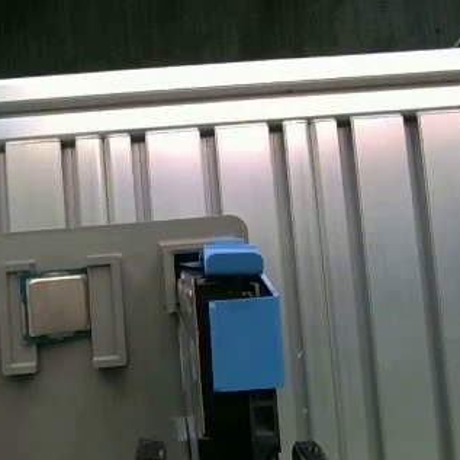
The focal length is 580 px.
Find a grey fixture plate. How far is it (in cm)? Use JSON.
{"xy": [90, 441], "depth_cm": 30.6}
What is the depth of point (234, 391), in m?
0.163
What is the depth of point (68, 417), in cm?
30.6
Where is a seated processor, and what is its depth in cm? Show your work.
Location: (57, 304)
Endpoints: (54, 273), (57, 340)
Size in the image = √((57 − 54)² + (340 − 273)²) = 67 px
Physical size ≈ 3.5 cm
Depth = focal length × physical size / size in the image = 580 × 3.5 / 67 = 30.3 cm
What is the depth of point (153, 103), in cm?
33.2
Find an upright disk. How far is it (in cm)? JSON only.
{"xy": [240, 340], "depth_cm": 16.3}
